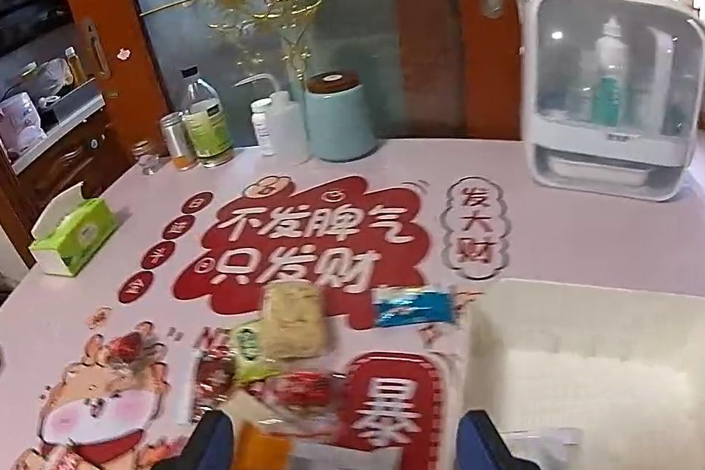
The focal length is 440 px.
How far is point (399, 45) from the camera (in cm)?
66.4
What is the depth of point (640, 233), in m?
0.475
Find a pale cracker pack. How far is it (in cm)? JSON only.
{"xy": [296, 319], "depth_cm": 42.3}
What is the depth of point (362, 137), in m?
0.682
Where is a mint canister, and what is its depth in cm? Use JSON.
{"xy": [339, 118], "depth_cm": 64.6}
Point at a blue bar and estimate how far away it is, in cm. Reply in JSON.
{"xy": [411, 306], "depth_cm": 43.1}
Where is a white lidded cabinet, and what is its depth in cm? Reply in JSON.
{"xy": [607, 92], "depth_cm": 45.8}
